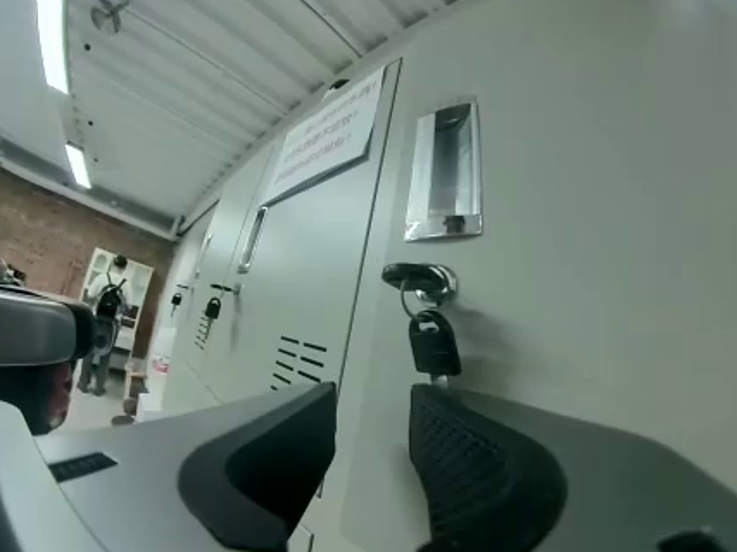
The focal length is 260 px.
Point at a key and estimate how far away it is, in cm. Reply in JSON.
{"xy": [432, 335], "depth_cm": 10.9}
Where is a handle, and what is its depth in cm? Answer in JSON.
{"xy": [446, 171], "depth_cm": 15.8}
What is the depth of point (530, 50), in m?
0.142
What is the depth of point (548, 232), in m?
0.106
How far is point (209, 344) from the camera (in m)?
0.336
